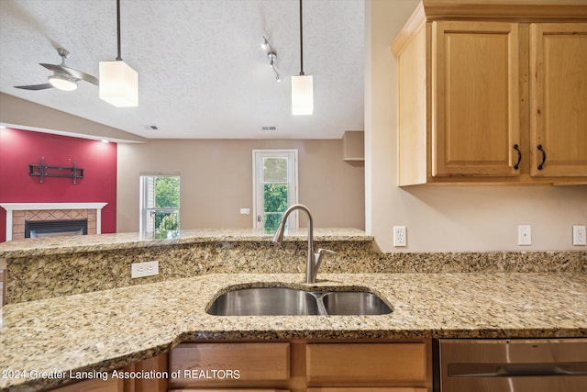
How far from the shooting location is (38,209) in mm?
4258

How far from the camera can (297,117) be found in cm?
432

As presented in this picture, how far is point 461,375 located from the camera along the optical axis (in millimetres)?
833

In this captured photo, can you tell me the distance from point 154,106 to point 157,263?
339cm

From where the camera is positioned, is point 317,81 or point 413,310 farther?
point 317,81

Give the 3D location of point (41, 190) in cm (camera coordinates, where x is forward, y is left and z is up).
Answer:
(431, 428, 9)

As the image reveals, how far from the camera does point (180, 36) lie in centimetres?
257

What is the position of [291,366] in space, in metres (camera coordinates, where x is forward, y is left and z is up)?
(0.86, 0.01, -0.58)

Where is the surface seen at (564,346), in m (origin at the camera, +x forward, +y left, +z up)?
(0.82, -0.88, -0.49)

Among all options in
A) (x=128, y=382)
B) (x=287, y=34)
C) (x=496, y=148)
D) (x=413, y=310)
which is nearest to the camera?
(x=128, y=382)

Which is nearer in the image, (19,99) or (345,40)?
(345,40)

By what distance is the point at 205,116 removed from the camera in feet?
13.9

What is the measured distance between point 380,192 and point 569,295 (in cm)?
90

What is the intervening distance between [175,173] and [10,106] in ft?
8.03

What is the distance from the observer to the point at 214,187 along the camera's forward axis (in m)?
5.37

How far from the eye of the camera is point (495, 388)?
833 millimetres

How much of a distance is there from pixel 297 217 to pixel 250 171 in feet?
4.57

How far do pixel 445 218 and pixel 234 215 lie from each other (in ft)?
14.6

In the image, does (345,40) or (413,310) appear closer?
(413,310)

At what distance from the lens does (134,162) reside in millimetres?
5320

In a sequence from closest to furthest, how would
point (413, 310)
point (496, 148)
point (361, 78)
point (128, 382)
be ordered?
1. point (128, 382)
2. point (413, 310)
3. point (496, 148)
4. point (361, 78)

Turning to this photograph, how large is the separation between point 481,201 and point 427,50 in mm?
885

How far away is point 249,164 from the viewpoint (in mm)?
5395
